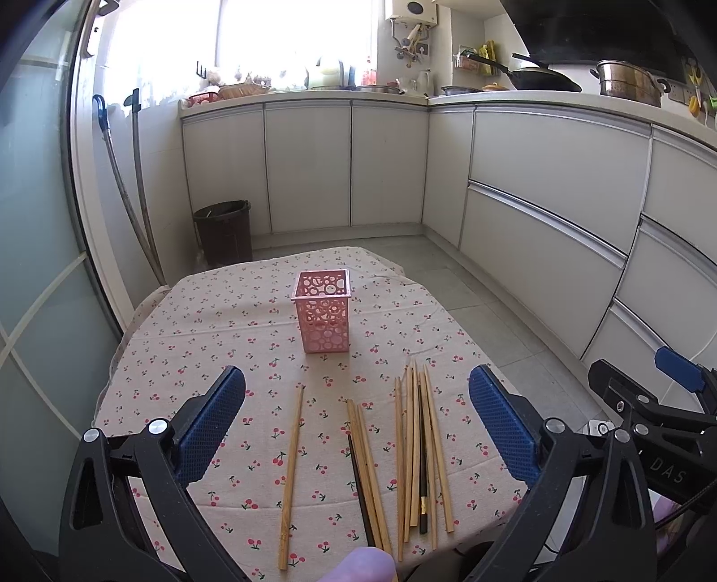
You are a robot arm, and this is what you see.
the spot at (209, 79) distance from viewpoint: 114 cm
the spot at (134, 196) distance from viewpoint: 59 cm
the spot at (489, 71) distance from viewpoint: 113 cm
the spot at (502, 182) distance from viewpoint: 82 cm
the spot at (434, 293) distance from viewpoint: 104 cm
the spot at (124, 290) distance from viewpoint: 43 cm
